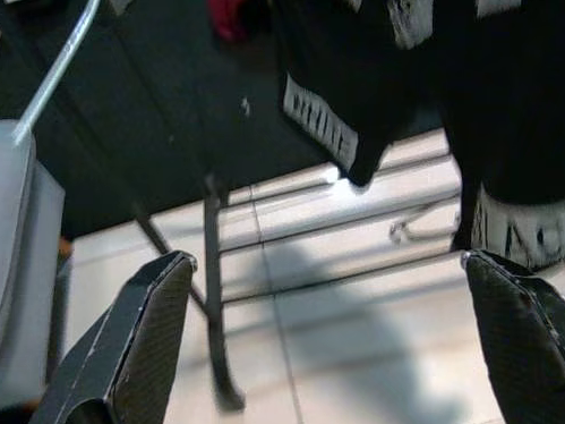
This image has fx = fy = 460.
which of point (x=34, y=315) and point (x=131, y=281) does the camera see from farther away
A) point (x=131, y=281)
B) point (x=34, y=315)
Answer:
B
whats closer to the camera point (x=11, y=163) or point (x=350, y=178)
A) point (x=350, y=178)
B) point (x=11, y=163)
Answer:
A
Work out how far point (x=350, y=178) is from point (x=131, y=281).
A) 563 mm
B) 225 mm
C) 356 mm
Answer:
A
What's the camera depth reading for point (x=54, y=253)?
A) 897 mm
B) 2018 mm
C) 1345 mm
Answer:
A
